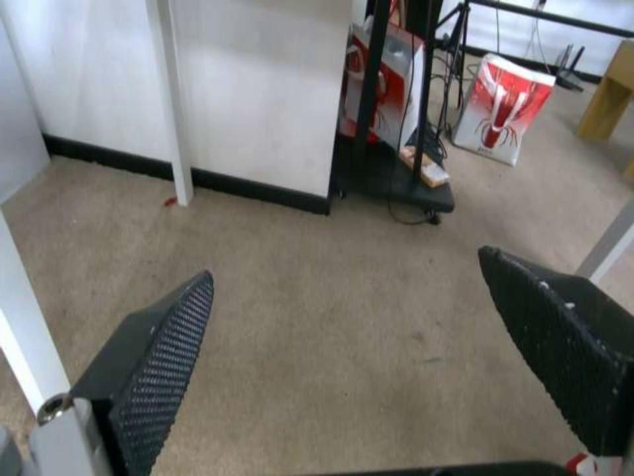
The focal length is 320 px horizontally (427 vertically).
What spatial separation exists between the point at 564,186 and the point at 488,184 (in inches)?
16.46

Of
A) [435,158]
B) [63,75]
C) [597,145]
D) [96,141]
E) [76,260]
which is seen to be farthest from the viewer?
[597,145]

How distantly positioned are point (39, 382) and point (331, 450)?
1.652 feet

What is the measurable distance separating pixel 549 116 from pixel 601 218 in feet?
3.098

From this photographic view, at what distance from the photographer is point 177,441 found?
0.568 metres

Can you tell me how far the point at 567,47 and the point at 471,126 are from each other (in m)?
1.855

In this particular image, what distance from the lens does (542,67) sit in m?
2.631

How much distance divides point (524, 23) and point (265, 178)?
2.592 metres

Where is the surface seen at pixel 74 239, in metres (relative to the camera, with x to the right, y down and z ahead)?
(-0.640, -0.016, 0.822)

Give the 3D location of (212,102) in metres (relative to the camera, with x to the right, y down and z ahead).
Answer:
(-0.298, -0.305, 0.889)

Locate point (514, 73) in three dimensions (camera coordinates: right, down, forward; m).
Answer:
(0.824, -0.551, 1.333)

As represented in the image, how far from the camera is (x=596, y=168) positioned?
5.359 feet

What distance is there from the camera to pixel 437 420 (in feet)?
2.202

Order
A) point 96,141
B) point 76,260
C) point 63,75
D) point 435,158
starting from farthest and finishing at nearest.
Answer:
point 435,158, point 96,141, point 63,75, point 76,260

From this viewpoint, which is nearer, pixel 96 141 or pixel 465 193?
pixel 96 141

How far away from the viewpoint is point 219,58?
83.0 centimetres

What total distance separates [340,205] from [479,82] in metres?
0.810

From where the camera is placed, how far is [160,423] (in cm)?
9.0

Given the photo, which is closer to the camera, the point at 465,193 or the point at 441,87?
the point at 465,193

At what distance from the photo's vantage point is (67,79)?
0.898 meters

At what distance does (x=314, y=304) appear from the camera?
81.0cm

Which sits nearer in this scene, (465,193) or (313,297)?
(313,297)

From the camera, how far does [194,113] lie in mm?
911
